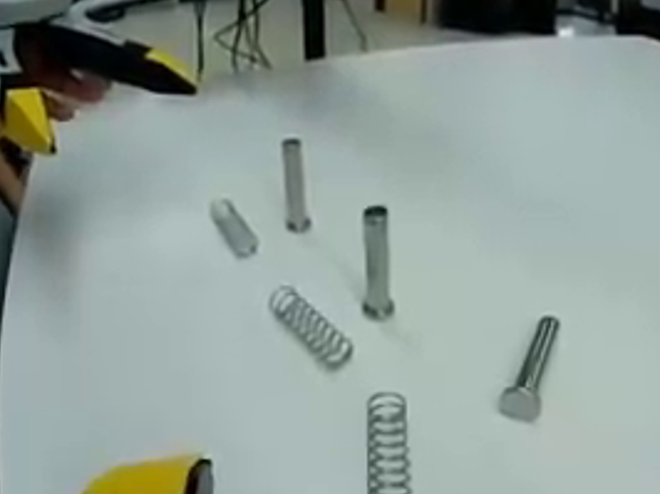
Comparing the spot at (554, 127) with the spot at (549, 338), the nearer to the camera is the spot at (549, 338).
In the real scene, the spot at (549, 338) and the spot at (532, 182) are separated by 190 millimeters, point to point.
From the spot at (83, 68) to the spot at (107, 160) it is 170 millimeters.
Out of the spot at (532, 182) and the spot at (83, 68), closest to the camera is the spot at (83, 68).
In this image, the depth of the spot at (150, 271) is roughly 313 millimeters.
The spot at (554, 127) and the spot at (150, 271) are 401 millimeters apart.
